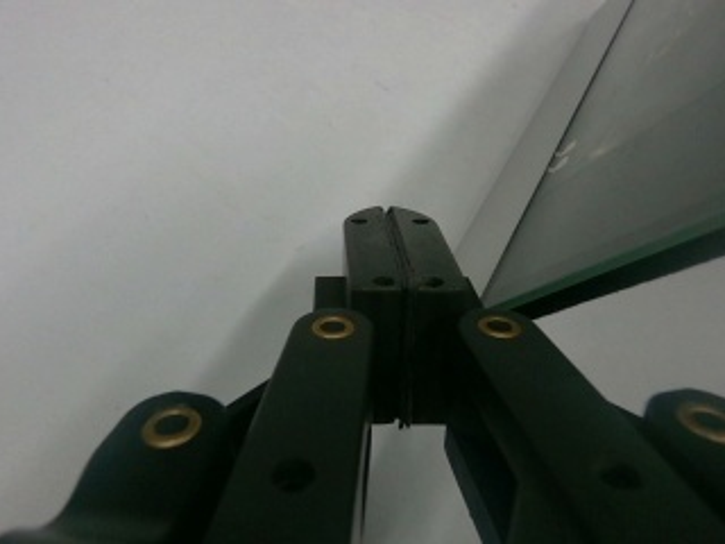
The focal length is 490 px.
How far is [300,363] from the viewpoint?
2.64 inches

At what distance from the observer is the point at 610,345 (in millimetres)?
128

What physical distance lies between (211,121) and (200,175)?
20 mm

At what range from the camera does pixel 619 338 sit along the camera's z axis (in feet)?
0.426

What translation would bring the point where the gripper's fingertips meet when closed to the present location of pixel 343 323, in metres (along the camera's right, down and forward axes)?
(-0.006, 0.013, -0.031)

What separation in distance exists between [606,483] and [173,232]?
0.349ft

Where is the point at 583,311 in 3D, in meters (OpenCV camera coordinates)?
(0.059, 0.011, 0.132)

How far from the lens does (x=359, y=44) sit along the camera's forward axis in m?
0.166

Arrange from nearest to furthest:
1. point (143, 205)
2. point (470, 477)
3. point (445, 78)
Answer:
point (470, 477) < point (143, 205) < point (445, 78)

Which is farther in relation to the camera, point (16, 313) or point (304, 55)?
point (304, 55)

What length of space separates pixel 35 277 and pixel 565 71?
7.01 inches

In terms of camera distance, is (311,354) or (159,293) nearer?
(311,354)

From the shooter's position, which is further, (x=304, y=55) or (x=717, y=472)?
(x=304, y=55)

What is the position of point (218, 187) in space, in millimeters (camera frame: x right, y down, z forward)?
(-38, -22, 130)

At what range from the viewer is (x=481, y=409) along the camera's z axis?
0.066m

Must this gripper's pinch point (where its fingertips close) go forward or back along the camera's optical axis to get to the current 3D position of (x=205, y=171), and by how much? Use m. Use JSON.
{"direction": "forward", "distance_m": 0.023}

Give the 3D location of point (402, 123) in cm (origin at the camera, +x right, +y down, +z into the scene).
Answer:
(1.2, -4.6, 15.2)

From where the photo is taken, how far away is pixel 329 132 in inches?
5.71

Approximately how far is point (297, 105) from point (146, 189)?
5.2cm

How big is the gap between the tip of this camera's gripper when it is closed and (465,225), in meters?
0.037

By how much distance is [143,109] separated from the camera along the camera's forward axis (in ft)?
0.450

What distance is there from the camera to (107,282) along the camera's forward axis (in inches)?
4.42

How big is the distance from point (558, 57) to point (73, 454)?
0.193 m

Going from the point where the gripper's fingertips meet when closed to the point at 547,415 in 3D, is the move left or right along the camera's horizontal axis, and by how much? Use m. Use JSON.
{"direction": "right", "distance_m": 0.018}

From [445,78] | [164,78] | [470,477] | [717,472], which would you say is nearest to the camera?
[717,472]

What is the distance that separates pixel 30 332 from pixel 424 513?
9.2cm

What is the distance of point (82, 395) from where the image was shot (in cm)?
10.0
